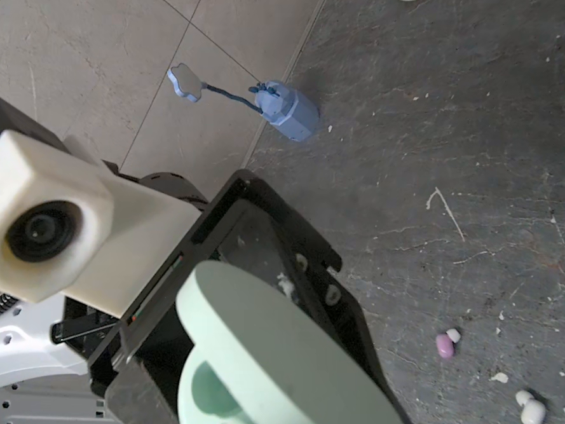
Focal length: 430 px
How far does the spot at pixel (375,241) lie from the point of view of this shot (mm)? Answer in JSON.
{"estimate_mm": 537}
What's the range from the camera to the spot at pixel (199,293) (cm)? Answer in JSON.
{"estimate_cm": 8.7}
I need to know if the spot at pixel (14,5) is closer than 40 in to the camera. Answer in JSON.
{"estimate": true}
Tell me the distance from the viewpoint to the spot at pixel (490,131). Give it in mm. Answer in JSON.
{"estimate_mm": 493}
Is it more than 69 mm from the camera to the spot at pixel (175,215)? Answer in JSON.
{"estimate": true}
